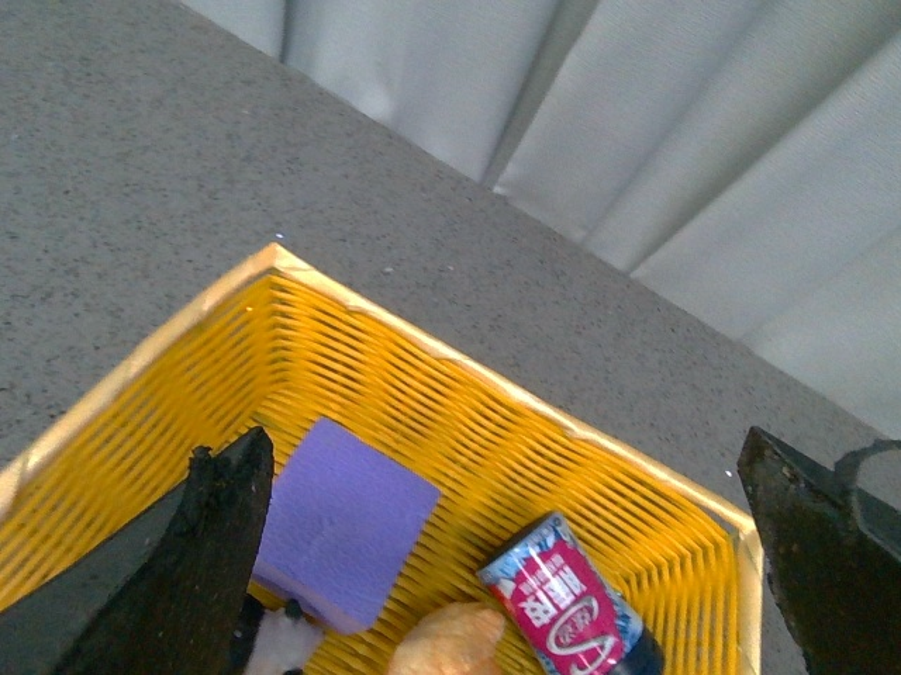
Would lifting the yellow tray seen at x=279, y=348 straight up in the picture leave it on the right side of the image? Answer: No
Would a small move of the gripper to the camera's right take it farther from the purple cube seen at x=348, y=512? Answer: Yes
